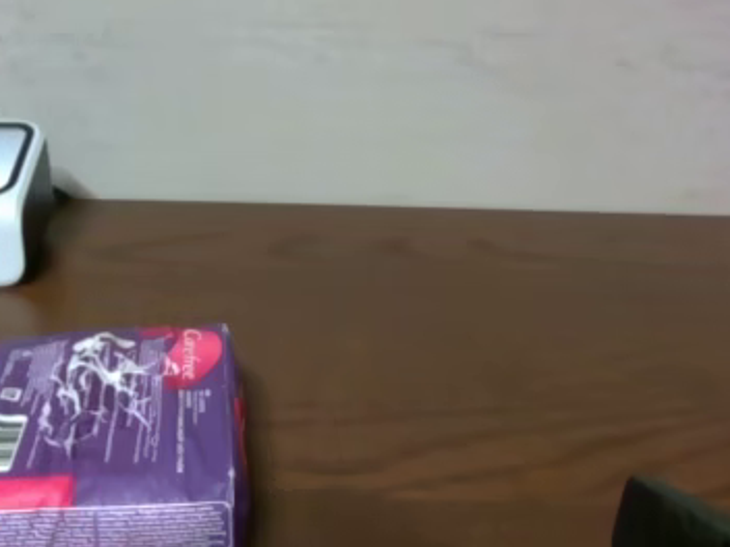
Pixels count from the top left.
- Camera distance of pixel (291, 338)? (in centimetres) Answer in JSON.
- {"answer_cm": 42.3}
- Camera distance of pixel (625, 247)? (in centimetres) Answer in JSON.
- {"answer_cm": 57.9}
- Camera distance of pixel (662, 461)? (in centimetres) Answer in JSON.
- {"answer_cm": 35.9}
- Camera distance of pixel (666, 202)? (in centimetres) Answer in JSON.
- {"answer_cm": 64.4}
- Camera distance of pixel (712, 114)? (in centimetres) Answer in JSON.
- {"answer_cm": 61.1}
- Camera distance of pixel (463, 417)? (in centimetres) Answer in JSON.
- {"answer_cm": 37.2}
